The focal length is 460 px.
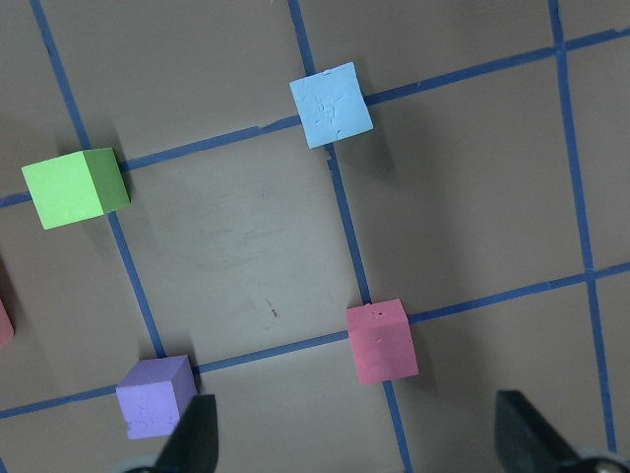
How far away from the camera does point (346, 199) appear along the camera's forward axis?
478 mm

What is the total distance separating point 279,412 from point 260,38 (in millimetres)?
406

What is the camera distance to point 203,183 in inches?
18.72

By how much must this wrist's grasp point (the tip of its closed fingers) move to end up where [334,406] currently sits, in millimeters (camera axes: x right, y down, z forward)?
(7, 137, 369)

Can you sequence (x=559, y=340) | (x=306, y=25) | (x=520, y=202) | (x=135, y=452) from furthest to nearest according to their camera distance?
(x=135, y=452) → (x=559, y=340) → (x=520, y=202) → (x=306, y=25)

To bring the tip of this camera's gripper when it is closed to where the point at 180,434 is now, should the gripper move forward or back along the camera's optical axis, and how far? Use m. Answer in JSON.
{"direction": "back", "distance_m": 0.040}

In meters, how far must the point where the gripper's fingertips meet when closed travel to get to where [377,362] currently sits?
0.302

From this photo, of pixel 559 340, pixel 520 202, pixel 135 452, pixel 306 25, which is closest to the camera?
pixel 306 25

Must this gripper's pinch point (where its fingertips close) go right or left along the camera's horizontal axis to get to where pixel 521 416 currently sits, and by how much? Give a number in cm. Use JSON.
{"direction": "right", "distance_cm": 4.4}

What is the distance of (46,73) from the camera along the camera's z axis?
1.487ft

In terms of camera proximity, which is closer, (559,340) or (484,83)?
(484,83)

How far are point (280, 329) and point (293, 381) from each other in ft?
0.215

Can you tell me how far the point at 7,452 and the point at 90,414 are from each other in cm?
12.0

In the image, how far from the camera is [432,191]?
18.68 inches

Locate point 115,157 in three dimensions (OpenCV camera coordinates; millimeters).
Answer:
(-208, -84, 470)

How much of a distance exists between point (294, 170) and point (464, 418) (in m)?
0.345

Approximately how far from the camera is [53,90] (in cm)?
45.6

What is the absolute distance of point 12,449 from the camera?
546 mm

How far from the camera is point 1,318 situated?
498mm

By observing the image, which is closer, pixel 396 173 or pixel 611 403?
pixel 396 173

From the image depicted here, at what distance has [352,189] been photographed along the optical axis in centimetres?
47.5

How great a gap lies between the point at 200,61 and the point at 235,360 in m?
0.321

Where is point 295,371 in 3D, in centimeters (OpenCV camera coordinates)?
(-2.5, 15.1, 52.0)

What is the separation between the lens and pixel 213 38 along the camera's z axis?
1.461 feet

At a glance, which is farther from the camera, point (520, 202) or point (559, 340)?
point (559, 340)

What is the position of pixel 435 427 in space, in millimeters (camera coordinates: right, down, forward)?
(138, 221, 534)

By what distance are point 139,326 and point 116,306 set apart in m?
0.033
